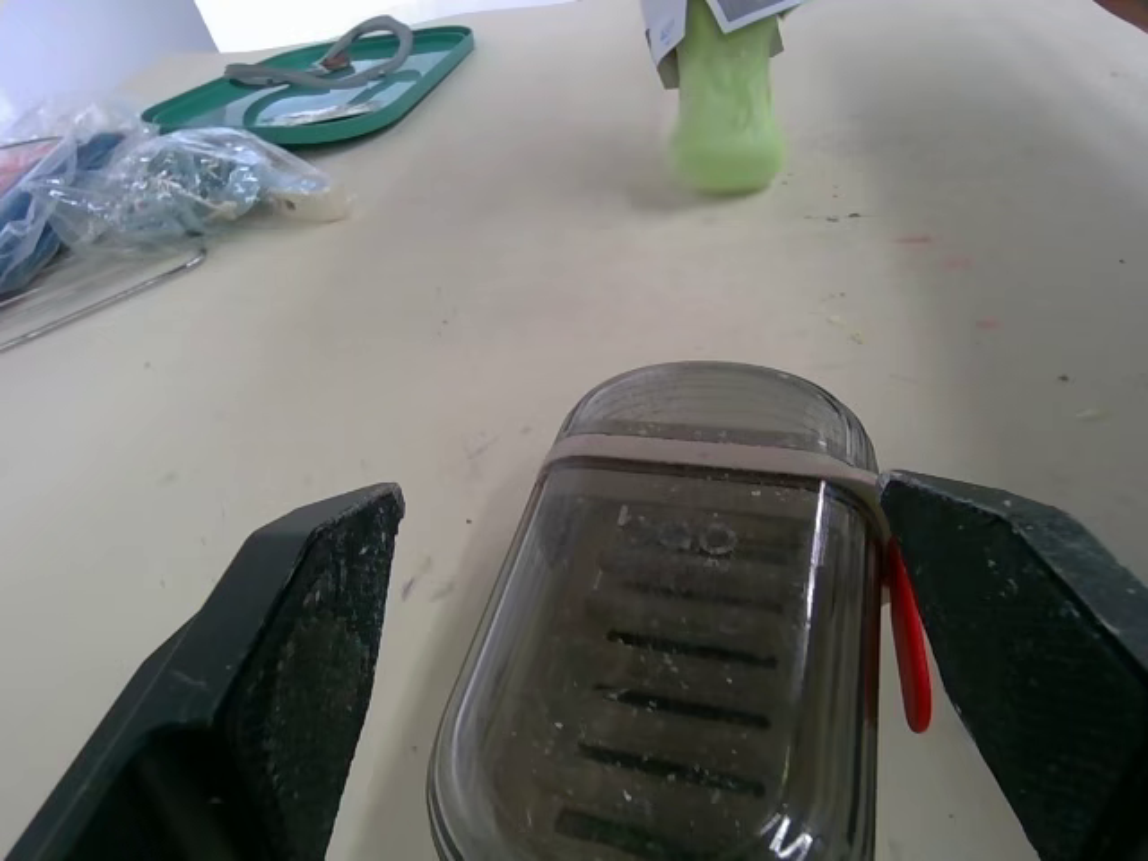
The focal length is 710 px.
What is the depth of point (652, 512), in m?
0.119
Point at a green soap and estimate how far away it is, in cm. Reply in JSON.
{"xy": [727, 147], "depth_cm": 27.1}
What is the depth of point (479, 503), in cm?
18.2
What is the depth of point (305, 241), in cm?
33.0
